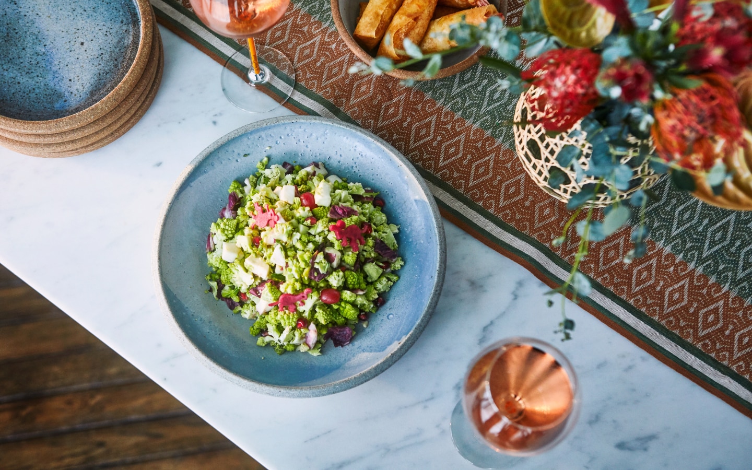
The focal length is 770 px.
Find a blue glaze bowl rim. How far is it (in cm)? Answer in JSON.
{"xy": [312, 388], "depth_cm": 68.9}
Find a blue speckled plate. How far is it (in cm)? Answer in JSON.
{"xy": [233, 330], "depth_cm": 74.6}
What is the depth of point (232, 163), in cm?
76.8
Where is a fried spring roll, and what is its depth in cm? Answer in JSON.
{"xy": [445, 25], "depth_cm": 78.1}
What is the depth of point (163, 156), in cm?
82.8
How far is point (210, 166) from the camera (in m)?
0.758
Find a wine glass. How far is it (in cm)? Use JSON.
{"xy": [515, 402], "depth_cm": 63.8}
